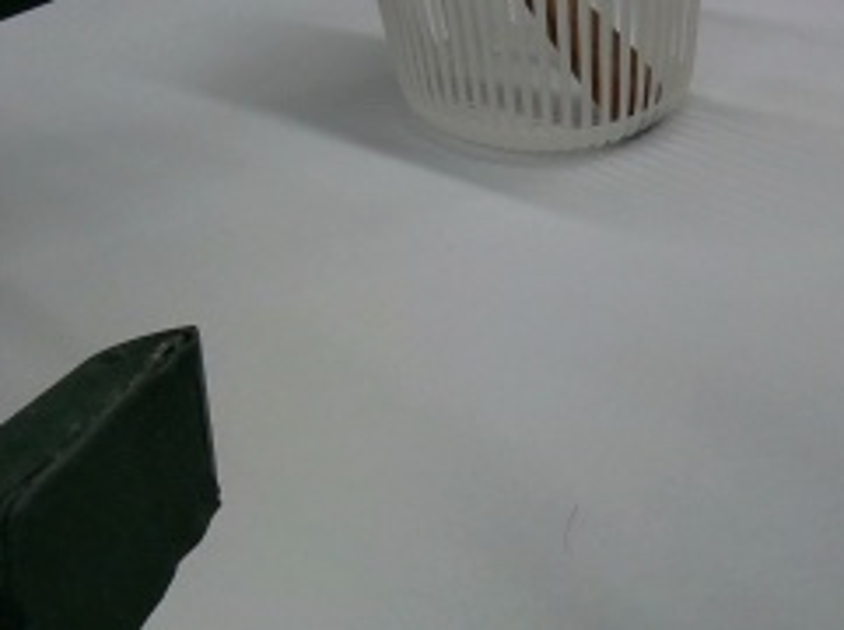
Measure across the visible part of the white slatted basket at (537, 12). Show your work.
Actual size ≈ 12.1 cm
Opposite edges: (383, 19), (698, 19)
Size in pixels = 698 − 383 = 315 px
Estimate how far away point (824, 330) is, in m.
0.213
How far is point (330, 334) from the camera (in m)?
0.235
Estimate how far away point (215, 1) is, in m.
0.494
